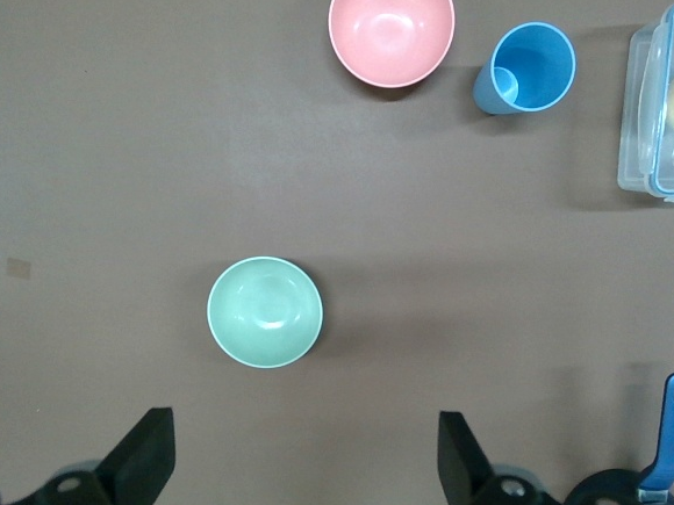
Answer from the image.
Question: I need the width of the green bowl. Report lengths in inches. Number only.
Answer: 5.3

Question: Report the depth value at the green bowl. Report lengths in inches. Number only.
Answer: 22.6

